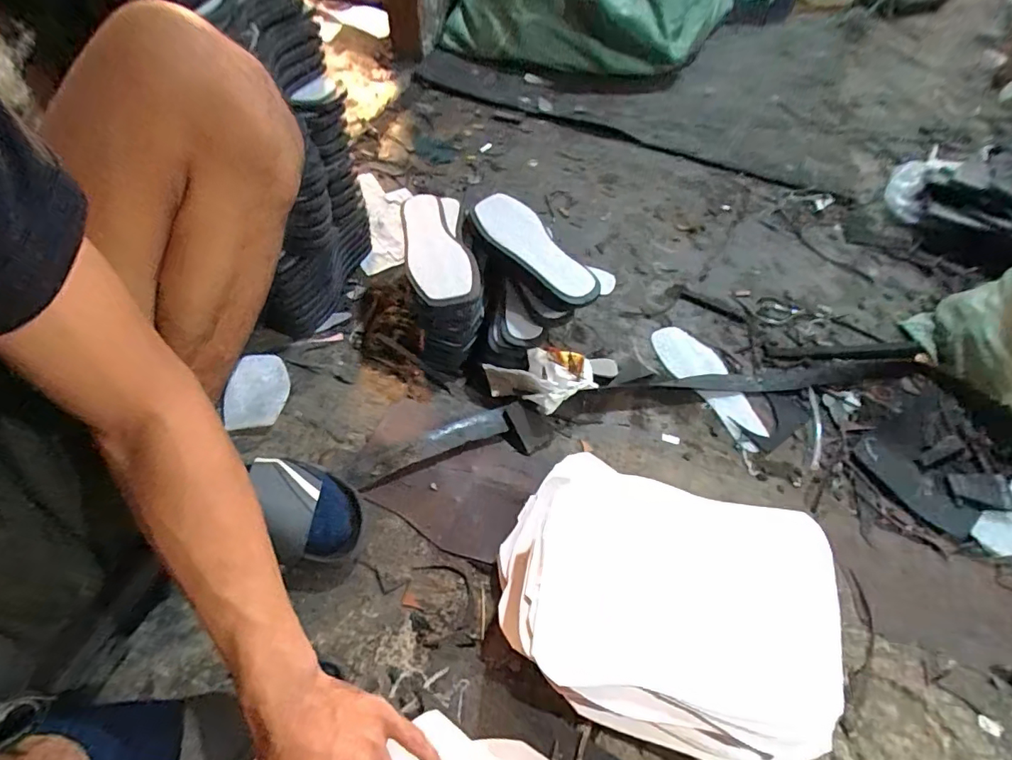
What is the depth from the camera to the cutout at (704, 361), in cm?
77.2
